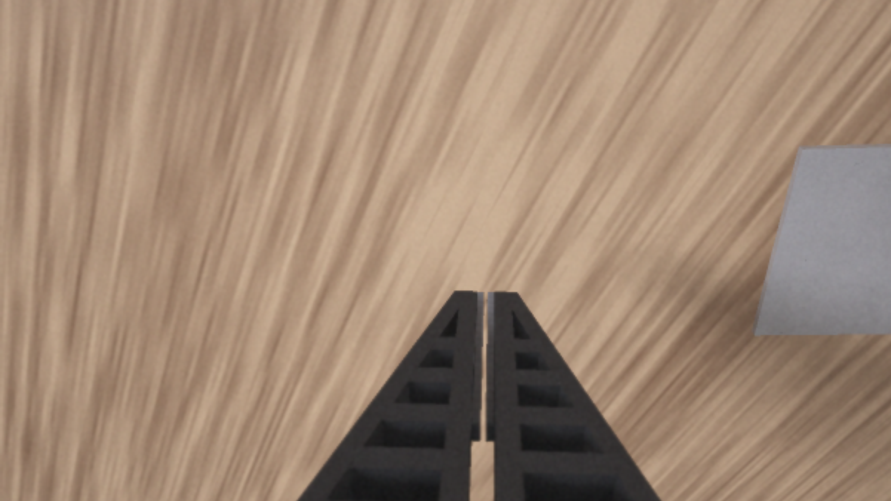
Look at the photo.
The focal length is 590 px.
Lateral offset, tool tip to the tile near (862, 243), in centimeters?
I'd say 10.9 cm to the right.
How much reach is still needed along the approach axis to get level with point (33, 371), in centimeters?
Around 5.8 cm to go.
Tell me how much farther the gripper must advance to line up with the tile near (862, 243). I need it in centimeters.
Roughly 5.3 cm.
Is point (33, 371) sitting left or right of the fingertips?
Should be left.
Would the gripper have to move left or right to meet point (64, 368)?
Left, judging by the image.
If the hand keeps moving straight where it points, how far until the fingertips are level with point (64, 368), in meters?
Roughly 0.058 m ahead of the tips.
